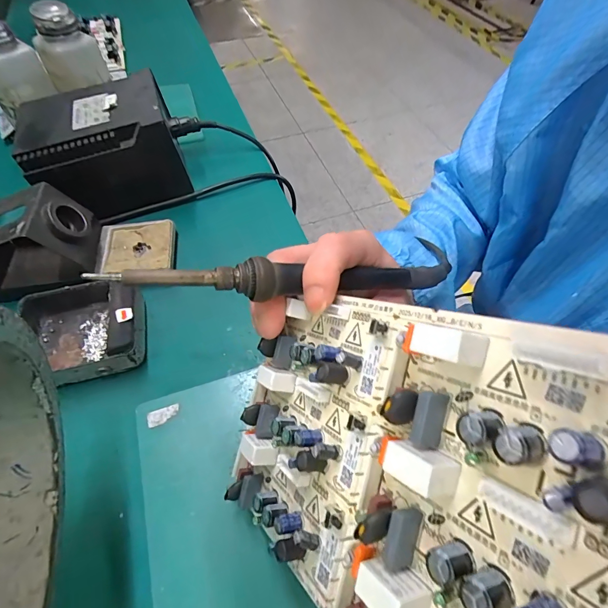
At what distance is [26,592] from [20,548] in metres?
0.021

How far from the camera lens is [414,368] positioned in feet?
0.465

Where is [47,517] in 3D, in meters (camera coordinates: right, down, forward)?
(-0.141, 0.118, 0.199)

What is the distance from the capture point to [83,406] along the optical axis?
275 mm

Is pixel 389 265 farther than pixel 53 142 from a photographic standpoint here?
No

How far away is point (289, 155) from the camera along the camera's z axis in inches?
65.08

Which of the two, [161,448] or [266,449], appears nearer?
[266,449]

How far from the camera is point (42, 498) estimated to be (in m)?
0.200

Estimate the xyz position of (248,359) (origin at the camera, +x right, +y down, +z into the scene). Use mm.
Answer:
(-46, 46, 299)

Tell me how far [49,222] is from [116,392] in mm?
149

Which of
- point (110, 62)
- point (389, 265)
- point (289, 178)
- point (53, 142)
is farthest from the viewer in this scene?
point (289, 178)

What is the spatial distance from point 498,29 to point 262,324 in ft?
9.120

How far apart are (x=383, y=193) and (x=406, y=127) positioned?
0.558 m

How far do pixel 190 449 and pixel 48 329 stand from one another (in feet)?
0.565

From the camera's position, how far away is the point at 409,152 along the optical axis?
1.654m

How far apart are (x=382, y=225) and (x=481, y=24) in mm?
1754

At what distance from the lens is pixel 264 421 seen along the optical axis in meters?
0.212

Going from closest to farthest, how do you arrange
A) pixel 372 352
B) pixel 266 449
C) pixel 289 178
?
1. pixel 372 352
2. pixel 266 449
3. pixel 289 178

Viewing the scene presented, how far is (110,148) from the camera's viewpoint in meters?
0.339

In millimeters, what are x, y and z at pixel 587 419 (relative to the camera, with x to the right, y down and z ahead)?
(74, 30, 94)

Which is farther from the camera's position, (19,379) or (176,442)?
(176,442)

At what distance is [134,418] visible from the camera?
0.885ft

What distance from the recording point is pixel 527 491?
0.102 metres
